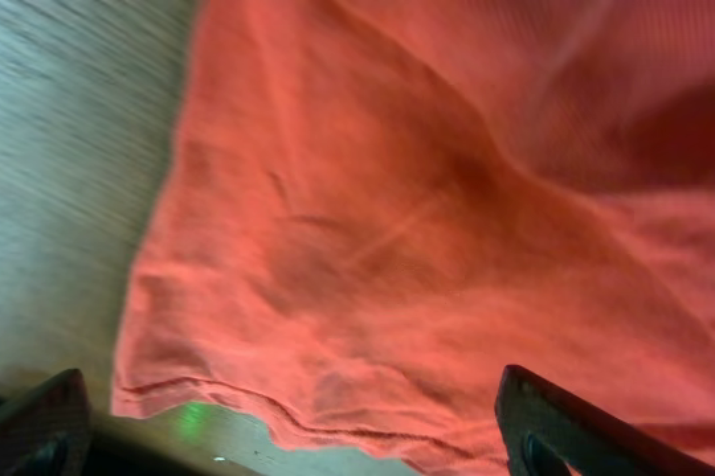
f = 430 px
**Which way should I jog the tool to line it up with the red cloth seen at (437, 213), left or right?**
Right

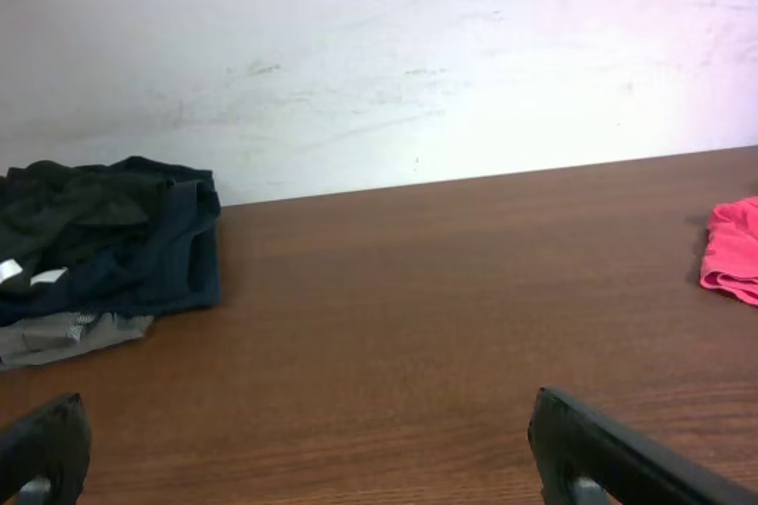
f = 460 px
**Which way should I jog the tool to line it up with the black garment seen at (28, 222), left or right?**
Left

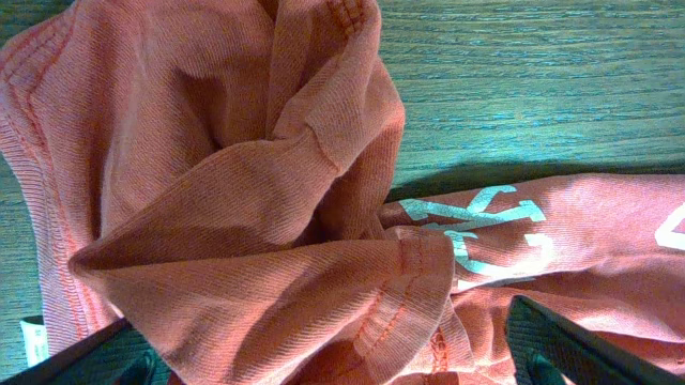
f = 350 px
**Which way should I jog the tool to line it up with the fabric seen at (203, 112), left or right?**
Left

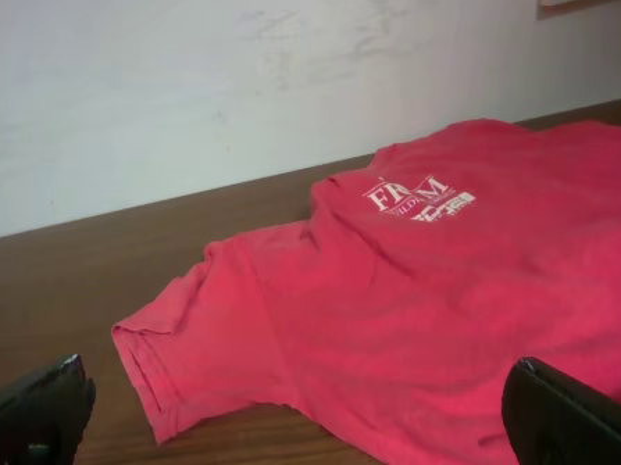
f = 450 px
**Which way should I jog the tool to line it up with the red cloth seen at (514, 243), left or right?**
Right

